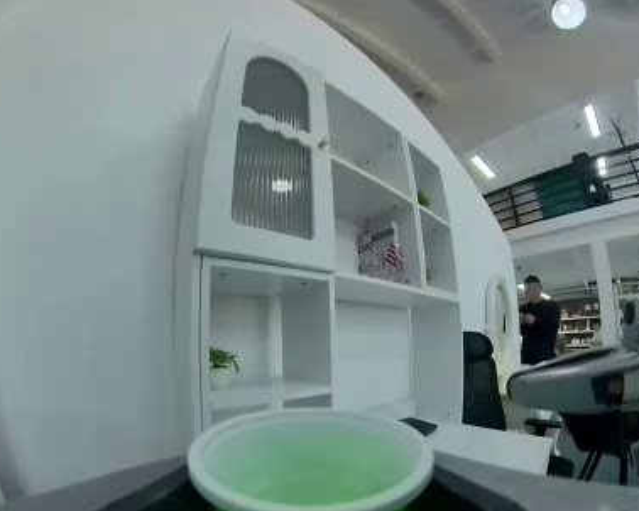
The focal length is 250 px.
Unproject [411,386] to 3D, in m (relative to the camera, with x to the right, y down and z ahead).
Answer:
(0.423, 0.562, 1.000)

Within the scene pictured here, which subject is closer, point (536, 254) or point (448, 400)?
point (448, 400)

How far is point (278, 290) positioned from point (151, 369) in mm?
384

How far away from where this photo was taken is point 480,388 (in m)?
1.148

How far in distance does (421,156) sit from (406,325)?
0.731 m

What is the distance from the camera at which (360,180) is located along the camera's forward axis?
2.502 feet

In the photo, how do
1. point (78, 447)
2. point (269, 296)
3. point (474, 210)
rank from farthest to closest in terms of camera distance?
point (474, 210)
point (269, 296)
point (78, 447)

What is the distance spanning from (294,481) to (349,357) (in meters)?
0.826

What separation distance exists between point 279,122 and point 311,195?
0.186 m

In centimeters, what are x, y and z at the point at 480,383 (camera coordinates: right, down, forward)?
(91.2, 65.1, 116.4)

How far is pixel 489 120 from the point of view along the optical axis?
2.865 m

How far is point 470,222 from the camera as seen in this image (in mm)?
1792

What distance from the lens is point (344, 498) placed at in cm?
7.9

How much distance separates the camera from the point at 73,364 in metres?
0.407

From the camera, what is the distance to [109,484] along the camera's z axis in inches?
1.64

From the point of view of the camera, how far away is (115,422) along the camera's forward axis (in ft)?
1.362

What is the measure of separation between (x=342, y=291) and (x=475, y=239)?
1.533m

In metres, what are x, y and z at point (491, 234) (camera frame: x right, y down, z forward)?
(1.523, -0.253, 2.126)

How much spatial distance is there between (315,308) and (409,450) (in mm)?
497

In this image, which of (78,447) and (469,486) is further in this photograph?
(78,447)

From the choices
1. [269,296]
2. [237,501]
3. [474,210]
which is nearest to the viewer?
[237,501]

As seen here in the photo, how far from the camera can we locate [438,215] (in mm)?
1075

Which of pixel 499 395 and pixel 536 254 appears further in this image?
pixel 536 254
